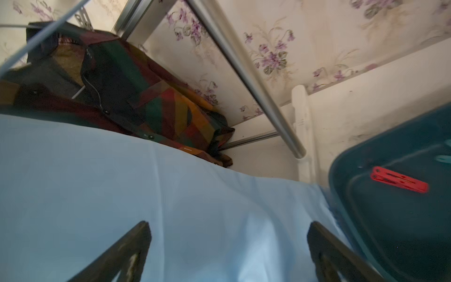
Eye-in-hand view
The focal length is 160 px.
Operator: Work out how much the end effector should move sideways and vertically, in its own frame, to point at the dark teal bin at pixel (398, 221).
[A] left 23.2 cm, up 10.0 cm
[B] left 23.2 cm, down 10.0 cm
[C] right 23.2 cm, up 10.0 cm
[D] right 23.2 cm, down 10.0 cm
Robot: D
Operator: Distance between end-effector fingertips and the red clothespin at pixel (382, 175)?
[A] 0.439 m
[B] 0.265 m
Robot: B
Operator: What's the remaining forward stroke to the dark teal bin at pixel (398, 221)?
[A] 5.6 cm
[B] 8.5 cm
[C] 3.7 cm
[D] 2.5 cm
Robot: B
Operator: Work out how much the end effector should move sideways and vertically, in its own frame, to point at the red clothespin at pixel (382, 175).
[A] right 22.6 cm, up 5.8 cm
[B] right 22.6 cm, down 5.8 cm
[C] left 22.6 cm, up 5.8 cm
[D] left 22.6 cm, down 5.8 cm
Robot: B
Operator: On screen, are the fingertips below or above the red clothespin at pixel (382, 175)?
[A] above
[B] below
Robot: B
